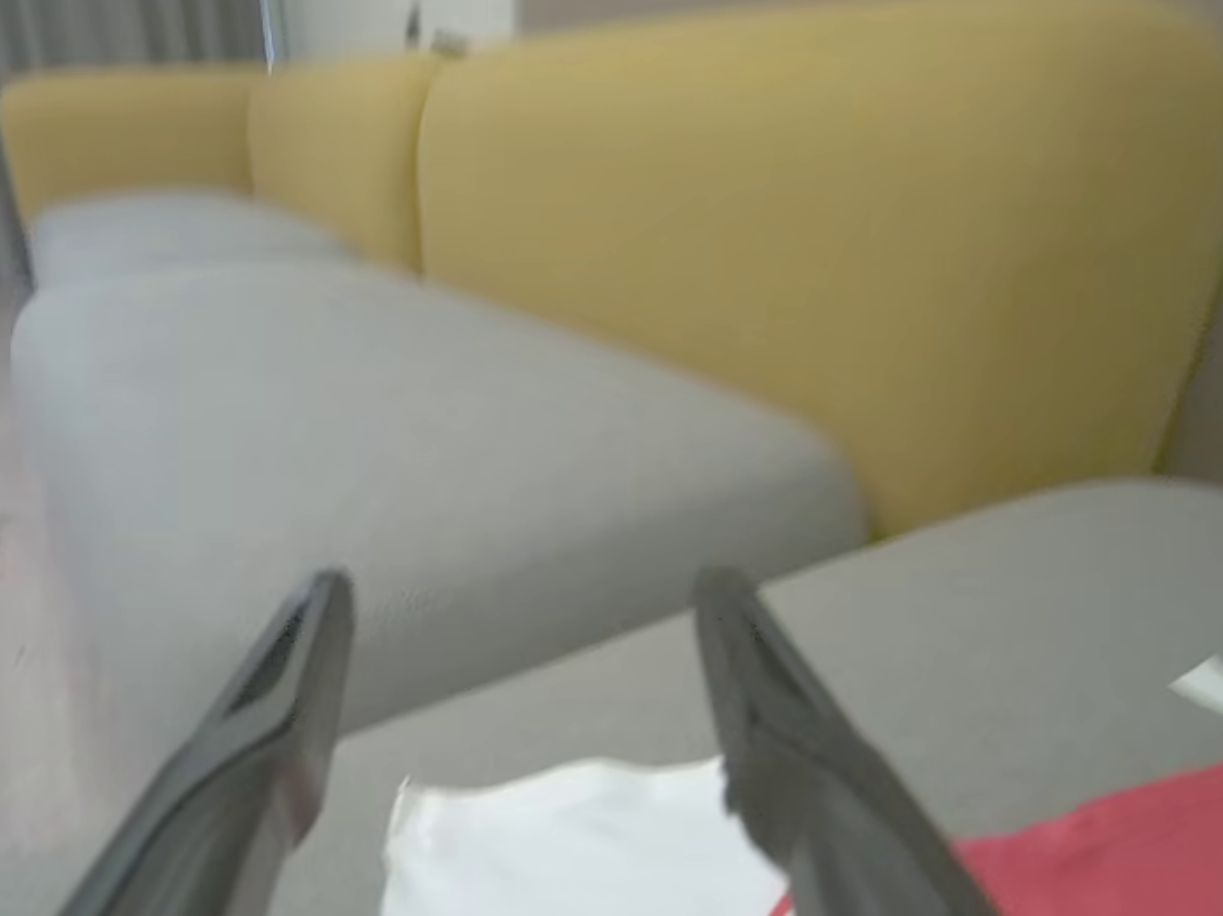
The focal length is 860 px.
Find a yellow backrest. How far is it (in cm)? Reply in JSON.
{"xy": [876, 202], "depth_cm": 69.0}
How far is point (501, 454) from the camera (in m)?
0.623
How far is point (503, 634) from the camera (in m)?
0.522
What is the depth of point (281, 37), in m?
3.003
